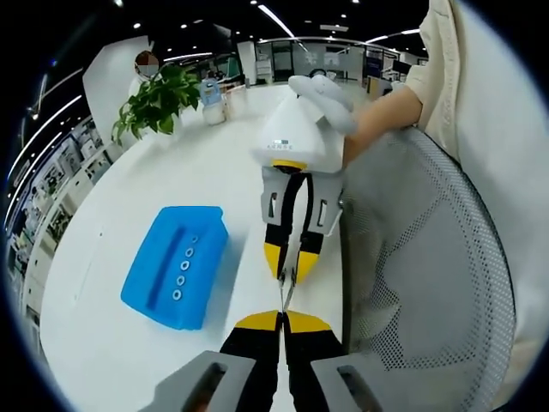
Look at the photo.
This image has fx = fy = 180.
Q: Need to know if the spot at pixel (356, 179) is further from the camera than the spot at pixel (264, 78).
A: no
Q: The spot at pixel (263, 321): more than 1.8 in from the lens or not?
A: yes
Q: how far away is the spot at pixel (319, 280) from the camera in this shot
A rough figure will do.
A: 8 in
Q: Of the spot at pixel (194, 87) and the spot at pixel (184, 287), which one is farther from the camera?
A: the spot at pixel (194, 87)
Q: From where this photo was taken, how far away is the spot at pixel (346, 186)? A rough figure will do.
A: 12 in
